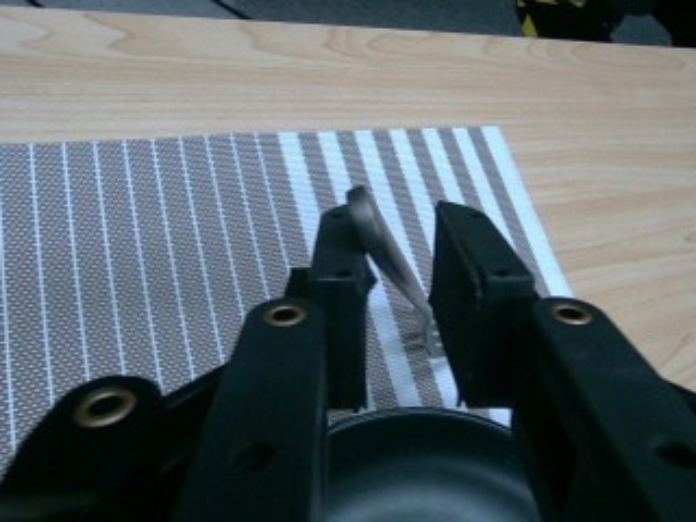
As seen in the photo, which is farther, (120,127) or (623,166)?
(623,166)

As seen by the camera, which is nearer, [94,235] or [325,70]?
[94,235]

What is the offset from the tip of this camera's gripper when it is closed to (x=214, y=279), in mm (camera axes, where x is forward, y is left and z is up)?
(112, 71, -13)

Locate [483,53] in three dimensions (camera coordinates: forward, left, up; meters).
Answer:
(0.337, -0.099, 0.151)

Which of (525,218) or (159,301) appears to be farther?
(525,218)

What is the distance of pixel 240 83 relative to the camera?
266mm

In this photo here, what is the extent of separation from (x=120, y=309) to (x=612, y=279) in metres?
0.275

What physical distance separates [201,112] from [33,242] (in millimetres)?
101

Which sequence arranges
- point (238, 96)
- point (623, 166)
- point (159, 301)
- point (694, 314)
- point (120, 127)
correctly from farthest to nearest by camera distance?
point (623, 166), point (694, 314), point (238, 96), point (120, 127), point (159, 301)

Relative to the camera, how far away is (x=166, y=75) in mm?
255

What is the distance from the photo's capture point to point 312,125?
0.268 metres

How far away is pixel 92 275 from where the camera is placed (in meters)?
0.206

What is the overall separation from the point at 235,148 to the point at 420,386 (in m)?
0.152

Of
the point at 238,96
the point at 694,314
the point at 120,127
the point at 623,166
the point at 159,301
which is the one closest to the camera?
the point at 159,301

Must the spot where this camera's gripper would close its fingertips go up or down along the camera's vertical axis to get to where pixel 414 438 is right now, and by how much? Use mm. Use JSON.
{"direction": "down", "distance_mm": 78}

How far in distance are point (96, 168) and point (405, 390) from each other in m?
0.178

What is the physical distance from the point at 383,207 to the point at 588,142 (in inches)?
7.08

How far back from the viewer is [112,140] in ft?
0.761

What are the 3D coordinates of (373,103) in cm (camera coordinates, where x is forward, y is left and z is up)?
(28.7, -1.6, 9.6)

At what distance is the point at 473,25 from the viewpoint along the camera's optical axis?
1.422 meters

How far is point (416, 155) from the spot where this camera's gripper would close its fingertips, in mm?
185

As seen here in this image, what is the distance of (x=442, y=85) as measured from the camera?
0.311 m

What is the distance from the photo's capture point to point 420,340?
236mm

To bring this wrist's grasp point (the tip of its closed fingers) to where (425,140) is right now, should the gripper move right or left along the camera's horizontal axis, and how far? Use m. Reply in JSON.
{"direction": "right", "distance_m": 0.037}

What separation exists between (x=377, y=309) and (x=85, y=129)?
165mm

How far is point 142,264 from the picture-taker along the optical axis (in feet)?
0.699

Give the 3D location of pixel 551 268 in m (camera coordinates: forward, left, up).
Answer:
(0.277, -0.122, -0.005)
